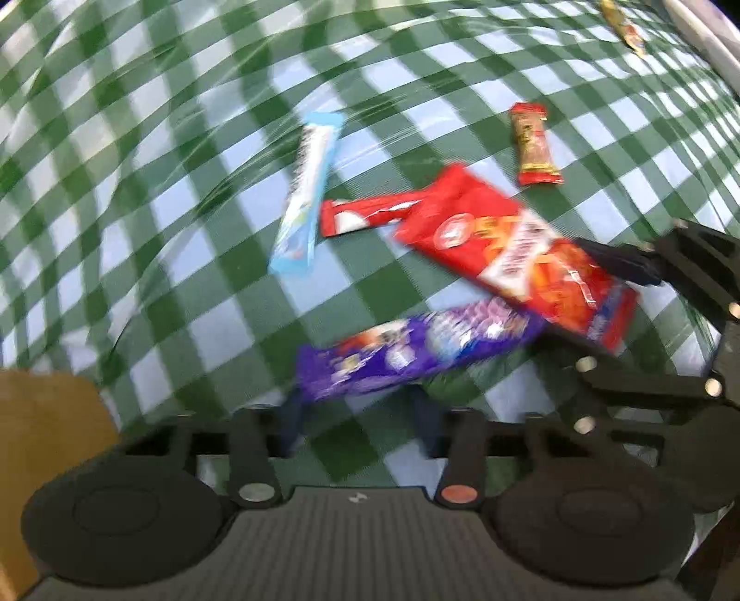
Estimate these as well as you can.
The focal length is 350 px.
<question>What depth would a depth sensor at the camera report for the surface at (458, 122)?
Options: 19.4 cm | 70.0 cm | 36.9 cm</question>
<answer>19.4 cm</answer>
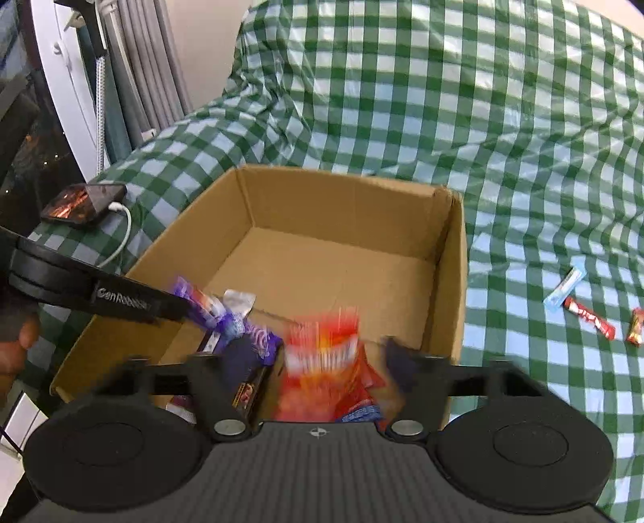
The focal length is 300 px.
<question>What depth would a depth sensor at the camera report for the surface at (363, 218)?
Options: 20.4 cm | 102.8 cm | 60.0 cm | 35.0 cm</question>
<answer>35.0 cm</answer>
